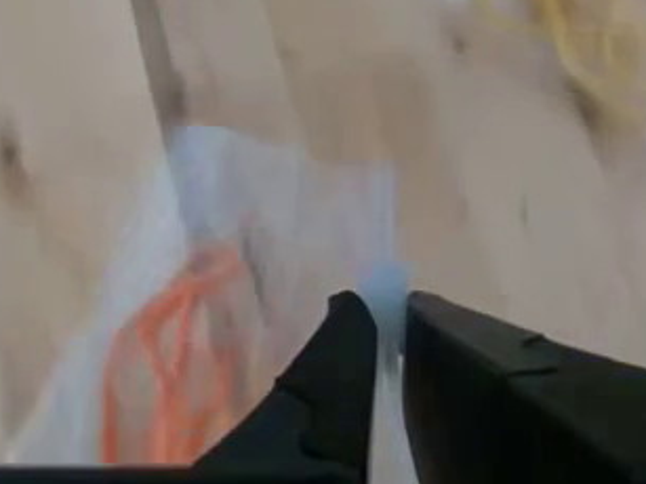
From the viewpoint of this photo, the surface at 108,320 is 20.7 cm away.
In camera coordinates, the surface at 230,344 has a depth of 20.5 cm.
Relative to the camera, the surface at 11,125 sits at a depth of 22.1 cm.
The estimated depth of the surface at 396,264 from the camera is 20.9 cm.
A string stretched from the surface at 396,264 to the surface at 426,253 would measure 1.0 cm.
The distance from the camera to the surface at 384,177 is 21.4 cm.
